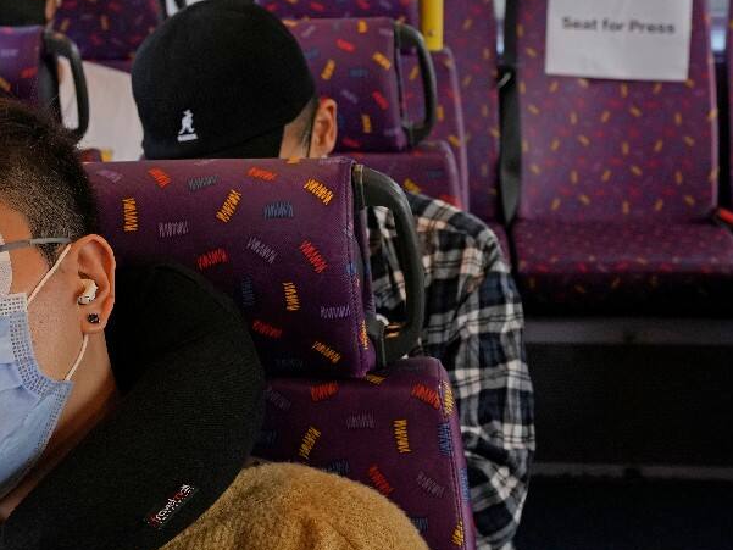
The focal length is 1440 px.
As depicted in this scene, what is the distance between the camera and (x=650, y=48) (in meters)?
4.77

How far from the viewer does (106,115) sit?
12.9 feet

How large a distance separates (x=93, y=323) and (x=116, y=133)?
102 inches

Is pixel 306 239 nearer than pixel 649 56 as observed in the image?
Yes

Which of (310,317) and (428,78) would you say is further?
(428,78)

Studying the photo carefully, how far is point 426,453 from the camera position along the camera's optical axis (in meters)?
1.62

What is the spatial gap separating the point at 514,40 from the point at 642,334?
1.24 m

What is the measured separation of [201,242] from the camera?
1570 mm

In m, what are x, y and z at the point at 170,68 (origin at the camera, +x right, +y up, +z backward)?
(-0.32, 0.34, -2.34)

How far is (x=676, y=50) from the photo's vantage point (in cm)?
476

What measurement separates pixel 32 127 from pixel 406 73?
106 inches

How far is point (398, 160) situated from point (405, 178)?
50 mm

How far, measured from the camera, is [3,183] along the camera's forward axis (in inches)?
52.7

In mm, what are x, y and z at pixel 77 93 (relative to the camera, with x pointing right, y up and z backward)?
(-640, 404, -3146)

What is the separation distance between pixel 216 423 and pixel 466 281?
874mm

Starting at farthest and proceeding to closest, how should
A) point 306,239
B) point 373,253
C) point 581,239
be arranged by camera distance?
point 581,239 → point 373,253 → point 306,239

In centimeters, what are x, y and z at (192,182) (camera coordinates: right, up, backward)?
(-19, 10, -159)

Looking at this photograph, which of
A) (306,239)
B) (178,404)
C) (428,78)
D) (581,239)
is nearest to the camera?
(178,404)

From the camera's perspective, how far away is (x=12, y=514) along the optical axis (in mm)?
1239

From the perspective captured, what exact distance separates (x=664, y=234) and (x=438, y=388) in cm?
305

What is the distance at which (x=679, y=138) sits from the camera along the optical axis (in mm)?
4759

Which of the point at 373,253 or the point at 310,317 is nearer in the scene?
the point at 310,317

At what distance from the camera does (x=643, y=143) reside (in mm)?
4760
